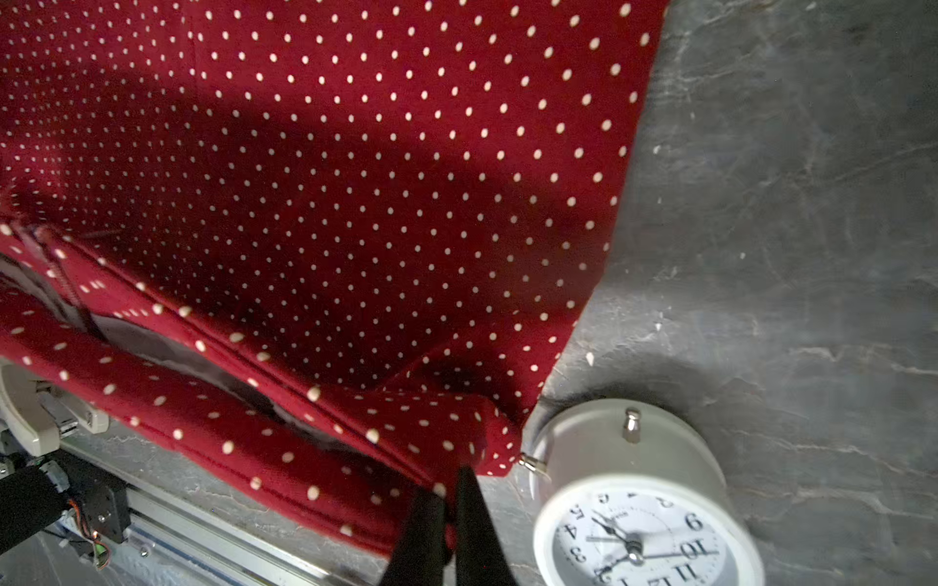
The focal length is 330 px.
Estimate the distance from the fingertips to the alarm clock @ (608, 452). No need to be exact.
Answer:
0.08 metres
